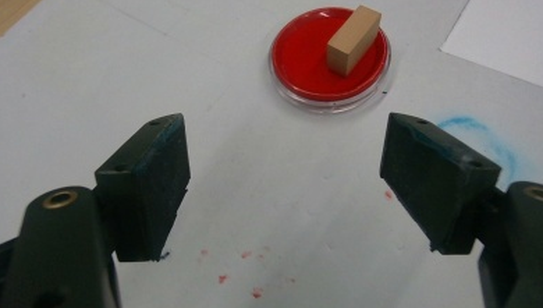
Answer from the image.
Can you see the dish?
Yes

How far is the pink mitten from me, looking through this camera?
I don't see a pink mitten.

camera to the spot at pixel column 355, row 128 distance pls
19.3 cm

